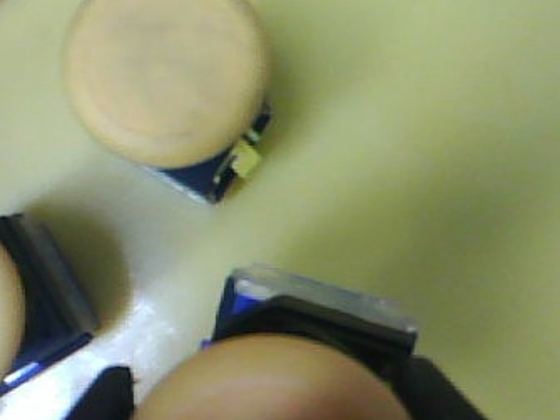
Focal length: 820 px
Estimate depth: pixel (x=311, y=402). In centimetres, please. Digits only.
9.1
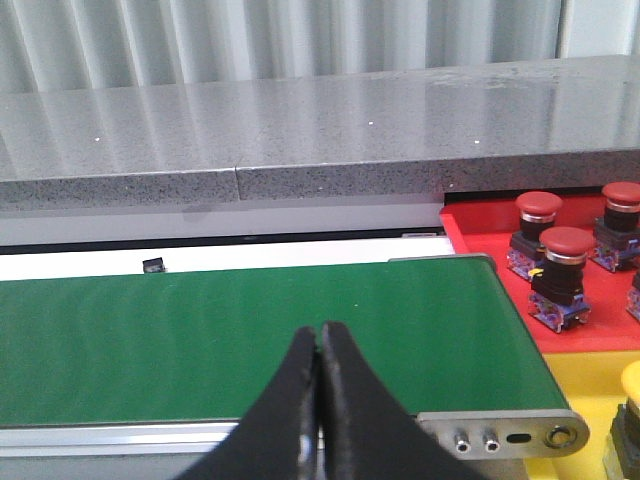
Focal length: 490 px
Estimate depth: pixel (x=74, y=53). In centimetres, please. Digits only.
101.2
